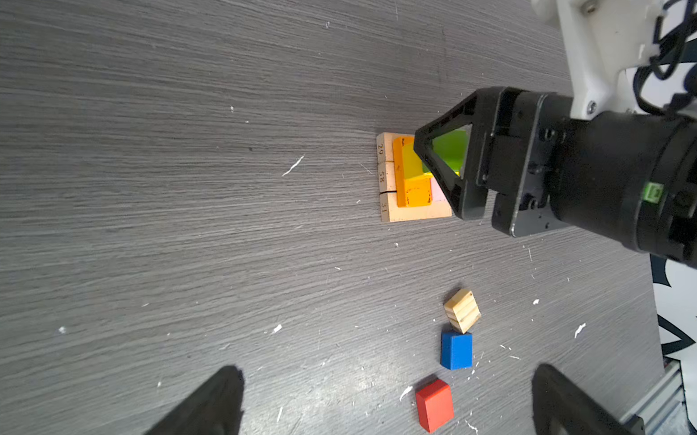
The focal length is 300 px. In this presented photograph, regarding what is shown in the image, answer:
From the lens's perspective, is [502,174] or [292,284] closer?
[502,174]

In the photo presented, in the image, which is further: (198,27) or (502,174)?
(198,27)

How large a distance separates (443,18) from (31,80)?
0.344 meters

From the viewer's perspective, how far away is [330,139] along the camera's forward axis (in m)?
0.259

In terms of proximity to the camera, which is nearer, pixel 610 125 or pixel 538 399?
pixel 538 399

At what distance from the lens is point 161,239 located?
207mm

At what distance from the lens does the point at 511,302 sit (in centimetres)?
34.2

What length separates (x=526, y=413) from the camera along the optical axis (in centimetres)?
33.8

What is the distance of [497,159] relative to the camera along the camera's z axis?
0.489ft

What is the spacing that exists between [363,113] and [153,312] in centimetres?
21.1

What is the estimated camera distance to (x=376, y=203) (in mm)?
275

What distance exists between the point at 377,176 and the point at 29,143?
0.221 m

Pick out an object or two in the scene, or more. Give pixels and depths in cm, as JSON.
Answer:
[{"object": "green block", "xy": [450, 149], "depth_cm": 20.2}]

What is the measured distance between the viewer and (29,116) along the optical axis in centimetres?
18.7

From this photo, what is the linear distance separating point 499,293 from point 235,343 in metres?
0.280

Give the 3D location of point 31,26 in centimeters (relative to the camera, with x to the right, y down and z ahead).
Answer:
(-17.6, -10.0, 18.9)

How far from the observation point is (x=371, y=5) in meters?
0.286

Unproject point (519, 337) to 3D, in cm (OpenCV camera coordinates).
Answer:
(20.8, 13.6, 34.3)
